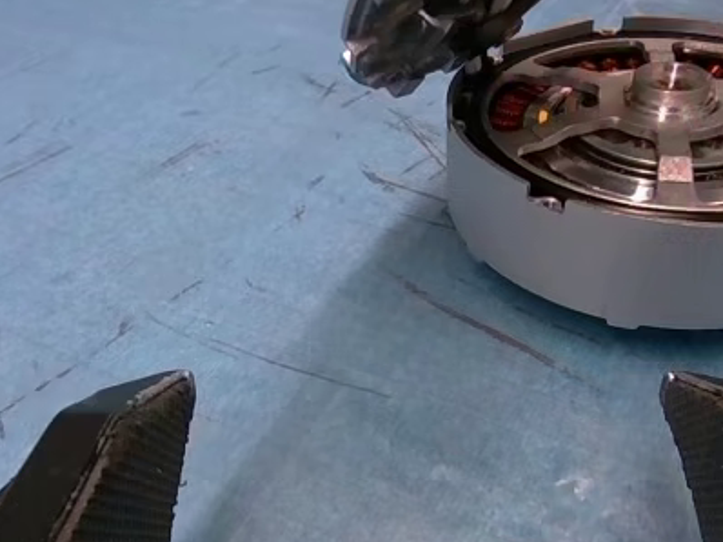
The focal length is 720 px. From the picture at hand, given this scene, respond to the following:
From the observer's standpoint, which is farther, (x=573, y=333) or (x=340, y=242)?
(x=340, y=242)

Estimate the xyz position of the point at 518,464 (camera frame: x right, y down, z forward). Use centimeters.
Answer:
(2.8, 3.5, 12.5)

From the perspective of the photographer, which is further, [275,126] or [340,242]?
[275,126]

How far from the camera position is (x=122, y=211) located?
20.0 centimetres

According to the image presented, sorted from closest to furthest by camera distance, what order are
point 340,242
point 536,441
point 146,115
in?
point 536,441 < point 340,242 < point 146,115

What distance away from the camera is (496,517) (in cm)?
11.7

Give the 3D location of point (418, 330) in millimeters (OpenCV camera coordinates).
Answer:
(12, 13, 155)

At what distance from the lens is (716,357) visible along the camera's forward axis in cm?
14.2

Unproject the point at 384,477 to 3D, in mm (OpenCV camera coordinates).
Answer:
(4, 37, 125)

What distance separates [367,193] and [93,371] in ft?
0.284

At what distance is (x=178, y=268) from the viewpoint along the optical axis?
178 millimetres

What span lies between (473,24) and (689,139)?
0.163ft

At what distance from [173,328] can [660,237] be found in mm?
103

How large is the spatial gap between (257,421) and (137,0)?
265mm

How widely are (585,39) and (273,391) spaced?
0.115m

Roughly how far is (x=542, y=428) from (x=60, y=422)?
87mm

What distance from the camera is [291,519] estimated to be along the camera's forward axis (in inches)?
4.72

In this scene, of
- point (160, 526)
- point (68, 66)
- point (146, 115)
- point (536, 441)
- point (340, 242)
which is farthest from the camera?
point (68, 66)

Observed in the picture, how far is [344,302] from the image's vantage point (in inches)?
6.45

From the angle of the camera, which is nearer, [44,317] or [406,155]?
[44,317]

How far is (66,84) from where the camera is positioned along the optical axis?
27.1 centimetres

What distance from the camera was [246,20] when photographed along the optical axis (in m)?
0.308

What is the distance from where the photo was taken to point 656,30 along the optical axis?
18.1 centimetres
